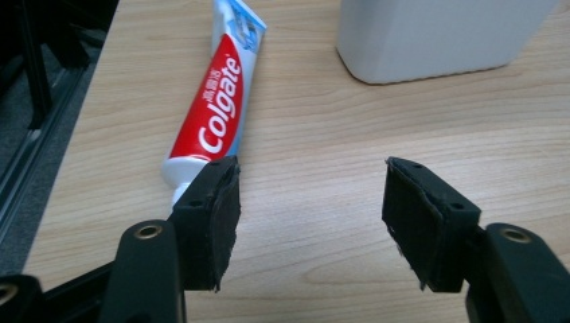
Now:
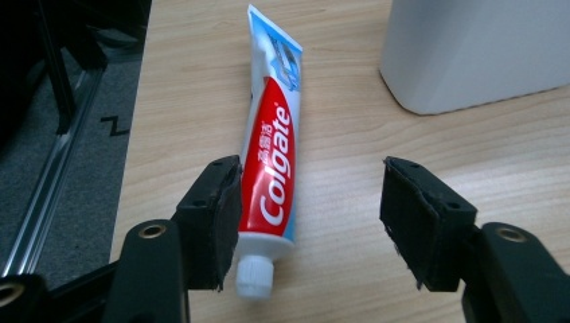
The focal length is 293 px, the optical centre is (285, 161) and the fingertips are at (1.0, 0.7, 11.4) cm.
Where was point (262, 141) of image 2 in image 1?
[209, 84]
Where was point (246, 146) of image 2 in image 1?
[195, 91]
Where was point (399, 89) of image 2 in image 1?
[351, 60]
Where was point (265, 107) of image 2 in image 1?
[216, 57]
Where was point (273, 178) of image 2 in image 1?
[215, 114]
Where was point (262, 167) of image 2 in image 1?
[206, 104]
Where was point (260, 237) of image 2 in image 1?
[195, 162]
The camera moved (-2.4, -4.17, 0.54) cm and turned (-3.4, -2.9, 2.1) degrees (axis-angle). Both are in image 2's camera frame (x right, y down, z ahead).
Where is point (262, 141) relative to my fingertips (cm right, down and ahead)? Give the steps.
Same point in image 1: (209, 84)
Lens distortion: small
With the camera's turn undone = (209, 84) rotated by (3.4, 2.9, -2.1) degrees = (220, 69)
Shift in y = 69 − 141 = -72 px
Pixels from centre = 69 − 161 = -92 px
Depth = (focal length × move down − pixels from centre × move ahead) / shift = (293 × (-4.17) − (-92) × 0.54) / (-72) = (-1221.81 − (-49.68)) / (-72) = -1172.13 / (-72) = 16.3 cm
Right of the camera = (x − centre x) × depth / focal length = (262 − 285) × 16.3 / 293 = -1.3 cm
Down from the camera = (y − centre y) × depth / focal length = (141 − 161) × 16.3 / 293 = -1.1 cm
Offset = (right, down, depth) − fingertips = (-1.3, -1.1, 16.3) − (1.0, 0.7, 11.4) = (-2.3, -1.8, 4.9) cm
Is that point where the fingertips would close? no
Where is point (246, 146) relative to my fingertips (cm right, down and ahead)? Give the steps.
Same point in image 1: (195, 91)
Lens distortion: small
With the camera's turn undone = (195, 91) rotated by (3.4, 2.9, -2.1) degrees = (207, 77)
Shift in y = 77 − 146 = -69 px
Pixels from centre = 77 − 161 = -84 px
Depth = (focal length × move down − pixels from centre × move ahead) / shift = (293 × (-4.17) − (-84) × 0.54) / (-69) = (-1221.81 − (-45.36)) / (-69) = -1176.45 / (-69) = 17.1 cm
Right of the camera = (x − centre x) × depth / focal length = (246 − 285) × 17.1 / 293 = -2.3 cm
Down from the camera = (y − centre y) × depth / focal length = (146 − 161) × 17.1 / 293 = -0.9 cm
Offset = (right, down, depth) − fingertips = (-2.3, -0.9, 17.1) − (1.0, 0.7, 11.4) = (-3.3, -1.6, 5.7) cm
Is that point where the fingertips would close? no
